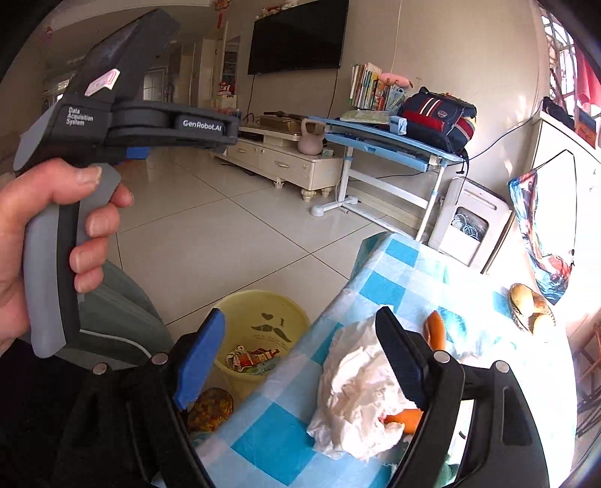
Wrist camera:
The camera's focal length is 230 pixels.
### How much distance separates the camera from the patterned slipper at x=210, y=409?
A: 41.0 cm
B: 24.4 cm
A

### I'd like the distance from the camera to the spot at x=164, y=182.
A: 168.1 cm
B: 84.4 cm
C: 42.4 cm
A

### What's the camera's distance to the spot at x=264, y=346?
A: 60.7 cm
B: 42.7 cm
A

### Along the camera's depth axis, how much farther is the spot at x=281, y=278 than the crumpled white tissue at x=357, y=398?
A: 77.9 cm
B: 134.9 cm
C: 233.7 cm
A

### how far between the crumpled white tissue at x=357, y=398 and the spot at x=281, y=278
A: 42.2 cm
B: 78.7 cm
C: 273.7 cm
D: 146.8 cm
B

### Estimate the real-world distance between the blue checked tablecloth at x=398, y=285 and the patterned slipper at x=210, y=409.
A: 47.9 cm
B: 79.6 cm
A

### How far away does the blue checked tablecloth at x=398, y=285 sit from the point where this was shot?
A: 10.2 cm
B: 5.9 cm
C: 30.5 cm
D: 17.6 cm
C

